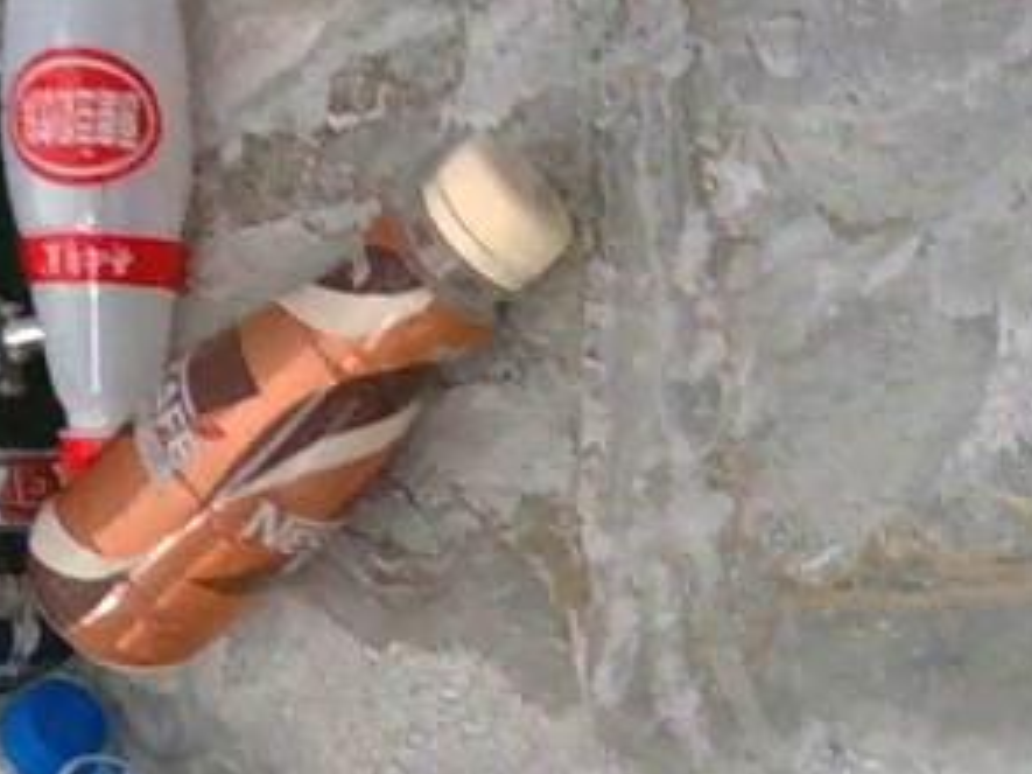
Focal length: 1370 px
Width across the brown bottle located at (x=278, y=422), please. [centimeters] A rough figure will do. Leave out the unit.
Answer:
5
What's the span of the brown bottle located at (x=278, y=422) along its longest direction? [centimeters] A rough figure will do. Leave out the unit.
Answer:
16
